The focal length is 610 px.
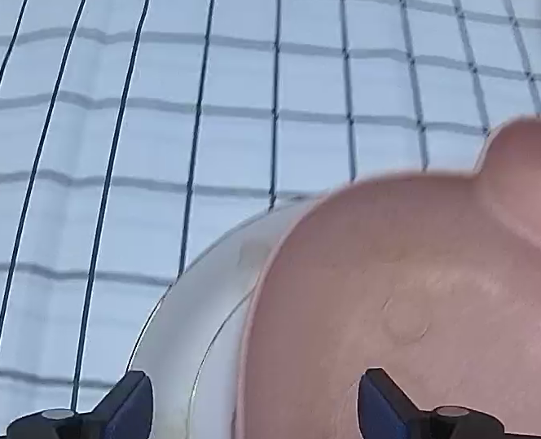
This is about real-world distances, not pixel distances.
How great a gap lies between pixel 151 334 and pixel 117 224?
0.075m

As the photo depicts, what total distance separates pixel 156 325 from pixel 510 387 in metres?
0.135

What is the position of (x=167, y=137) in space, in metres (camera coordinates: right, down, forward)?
(-0.051, -0.041, 0.298)

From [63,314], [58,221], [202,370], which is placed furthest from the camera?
[58,221]

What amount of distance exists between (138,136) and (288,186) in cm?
7.8

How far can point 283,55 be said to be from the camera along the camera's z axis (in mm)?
329

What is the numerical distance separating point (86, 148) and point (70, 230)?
4.6 cm

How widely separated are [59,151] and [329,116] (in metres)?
0.138

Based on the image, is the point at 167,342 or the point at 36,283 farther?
the point at 36,283

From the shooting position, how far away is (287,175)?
293 millimetres

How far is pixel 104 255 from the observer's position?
0.264 meters

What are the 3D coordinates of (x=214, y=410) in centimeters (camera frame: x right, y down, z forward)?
(-2.0, 6.7, 20.7)

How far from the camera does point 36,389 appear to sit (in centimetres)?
23.2

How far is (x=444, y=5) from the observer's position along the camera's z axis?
0.365 meters

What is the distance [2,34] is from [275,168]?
0.602 ft

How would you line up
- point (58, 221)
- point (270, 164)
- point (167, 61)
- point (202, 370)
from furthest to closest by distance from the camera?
point (167, 61) → point (270, 164) → point (58, 221) → point (202, 370)

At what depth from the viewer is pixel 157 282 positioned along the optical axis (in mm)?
261

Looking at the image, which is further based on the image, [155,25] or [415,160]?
[155,25]

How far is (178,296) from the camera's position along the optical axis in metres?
0.222

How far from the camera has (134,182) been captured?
284 millimetres

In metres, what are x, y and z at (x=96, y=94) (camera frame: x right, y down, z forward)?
(-0.091, -0.066, 0.307)

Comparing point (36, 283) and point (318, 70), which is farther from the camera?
point (318, 70)

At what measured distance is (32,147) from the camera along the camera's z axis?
28.8 cm
